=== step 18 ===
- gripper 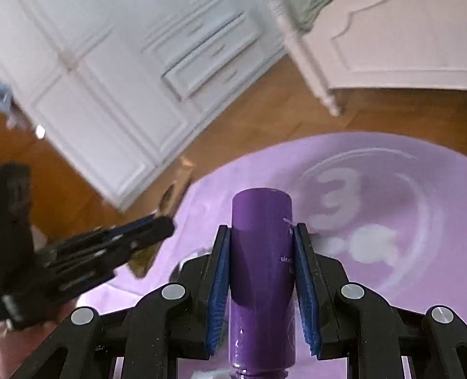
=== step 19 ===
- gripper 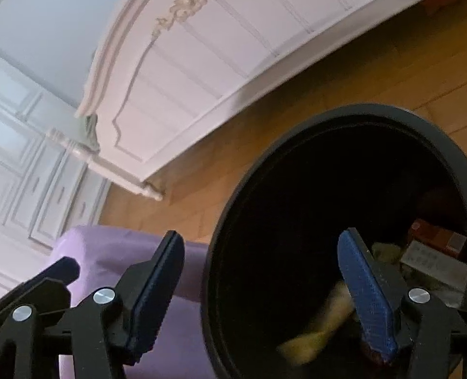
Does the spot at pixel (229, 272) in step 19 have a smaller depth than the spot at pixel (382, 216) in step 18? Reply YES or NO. NO.
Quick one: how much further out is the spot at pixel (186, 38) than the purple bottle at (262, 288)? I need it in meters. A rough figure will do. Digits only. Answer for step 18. 1.9
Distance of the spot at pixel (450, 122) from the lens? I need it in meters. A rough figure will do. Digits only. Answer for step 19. 0.6
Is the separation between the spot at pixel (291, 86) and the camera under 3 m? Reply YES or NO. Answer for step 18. YES.
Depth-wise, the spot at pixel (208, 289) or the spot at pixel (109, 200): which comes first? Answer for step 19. spot at pixel (208, 289)
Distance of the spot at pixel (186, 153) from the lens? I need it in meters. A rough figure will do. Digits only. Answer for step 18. 2.1
